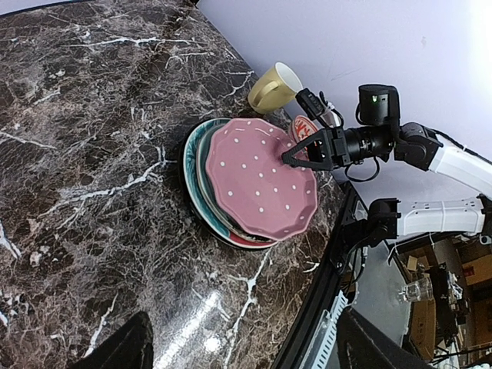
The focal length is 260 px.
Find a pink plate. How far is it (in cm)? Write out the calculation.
Pixel: (269, 196)
Endpoints: (226, 123), (292, 234)
Size in the image = √((292 - 226)² + (234 - 123)²) = 129 px
True size ≈ 19.3 cm
Distance = focal length · true size / size in the image = 260 · 19.3 / 129 = 38.9 cm
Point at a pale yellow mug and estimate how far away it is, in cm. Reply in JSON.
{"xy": [279, 86], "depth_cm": 47.9}
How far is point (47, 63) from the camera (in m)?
0.284
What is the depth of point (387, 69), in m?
0.529
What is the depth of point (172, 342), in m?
0.267
